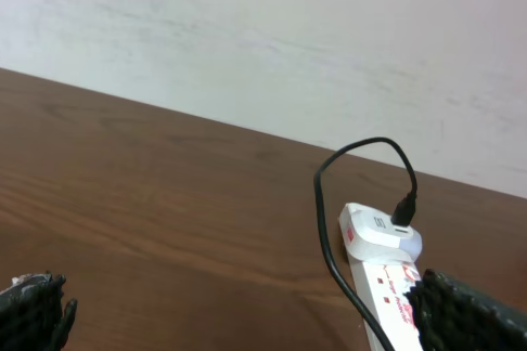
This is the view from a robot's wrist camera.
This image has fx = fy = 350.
In this image, the depth of the black plug is roughly 0.333 m.
For the fingertips to be even with the white adapter near 383,244, the arm must advance 0.199 m.
